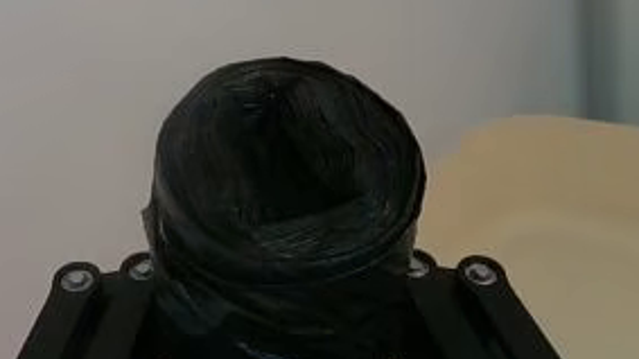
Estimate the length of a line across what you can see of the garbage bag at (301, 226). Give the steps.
Real size: about 4.2 cm
Endpoints: (149, 202), (412, 244)
Size in pixels = sqrt((412 - 149)^2 + (244 - 202)^2) = 266 px
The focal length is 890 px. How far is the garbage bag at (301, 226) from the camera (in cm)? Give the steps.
Distance = focal length * real size / size in pixels = 890 * 4.2 / 266 = 14.1 cm
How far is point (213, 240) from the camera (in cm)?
13.2
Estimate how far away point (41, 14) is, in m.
0.405
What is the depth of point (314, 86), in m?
0.148
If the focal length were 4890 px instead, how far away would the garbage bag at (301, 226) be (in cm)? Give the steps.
Distance = focal length * real size / size in pixels = 4890 * 4.2 / 266 = 77.2 cm
